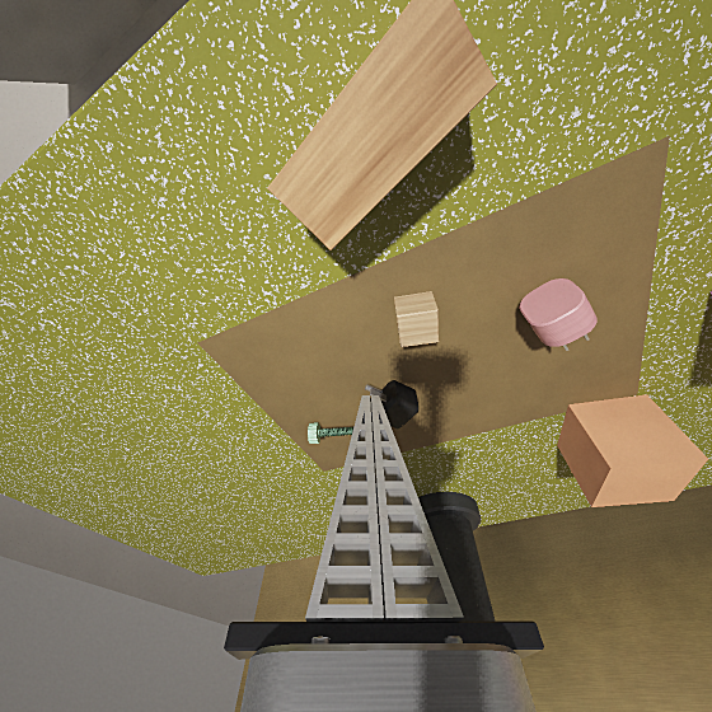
[request] For this image, is the camera closer to the bolt located at (317, 432) or not, when compared with the charger located at (558, 313)? (yes/no)
[reply] no
[request] Farther one, pixel (261, 336) or pixel (591, 107)?
[reply] pixel (261, 336)
[request] Is it the cube located at (627, 451) or pixel (234, 24) that's farther from the camera?
[reply] cube located at (627, 451)
[request] The block located at (417, 319) is how far from the camera, in cm?
[reply] 19.4
[request] Straight-line distance, the cube located at (627, 451) to pixel (61, 228), in cm?
[reply] 41.2
[request] camera-to-pixel (61, 228) minus camera-to-pixel (287, 157), in cm?
[reply] 2.6
[request] The plug located at (397, 402) and pixel (666, 106): which is further from the camera?
[reply] plug located at (397, 402)
